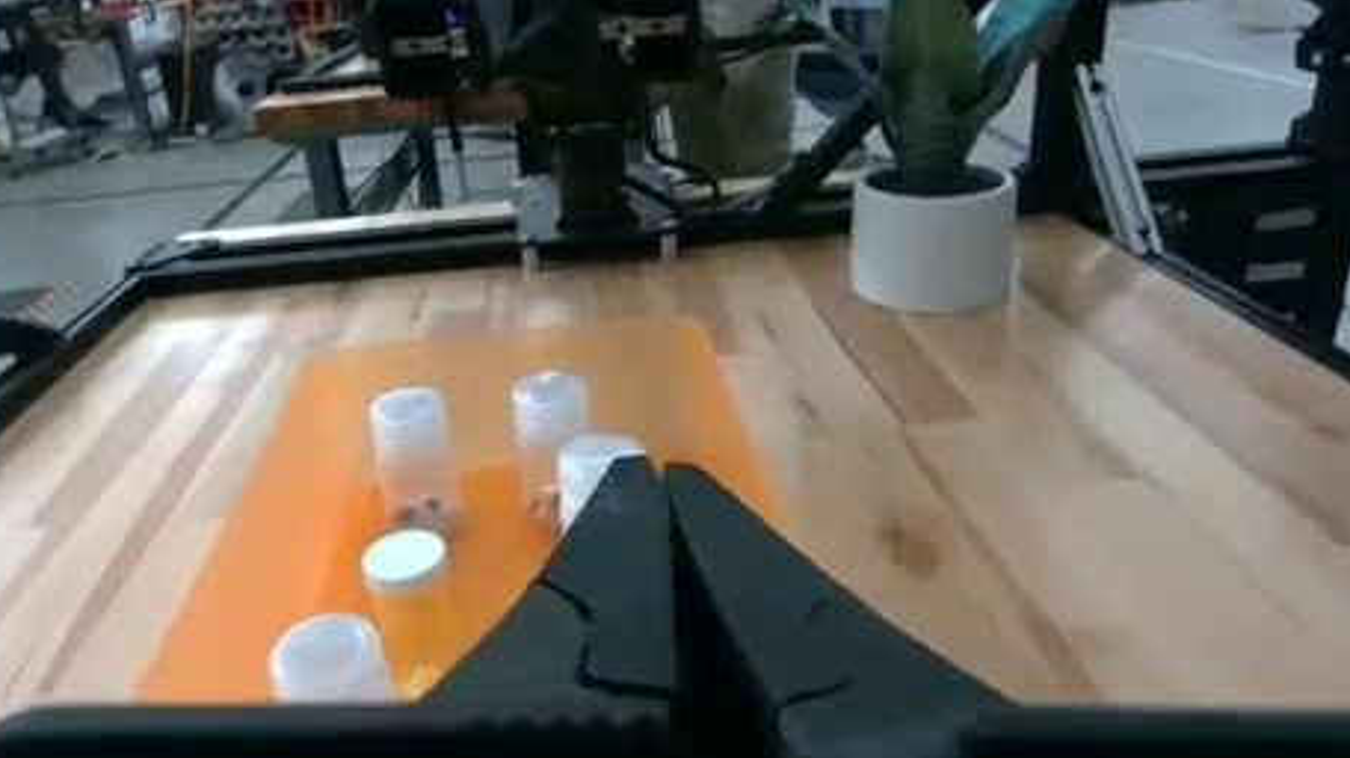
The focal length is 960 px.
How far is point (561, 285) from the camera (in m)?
0.71
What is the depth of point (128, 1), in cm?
434.2
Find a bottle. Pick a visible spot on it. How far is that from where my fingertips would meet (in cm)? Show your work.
Where the fingertips would meet: at (671, 516), depth ≈ 11.0 cm
Bottle: at (418, 487), depth ≈ 40.8 cm
Forward = object depth − fingertip depth = 40.8 − 11.0 = 29.8 cm
Right of the fingertips ≈ -7.9 cm
Down from the fingertips ≈ 4.0 cm
Straight-line distance = √(forward² + right² + down²) = √(29.8² + (-7.9)² + 4.0²) = 31.1 cm
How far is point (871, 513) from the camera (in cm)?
41.1
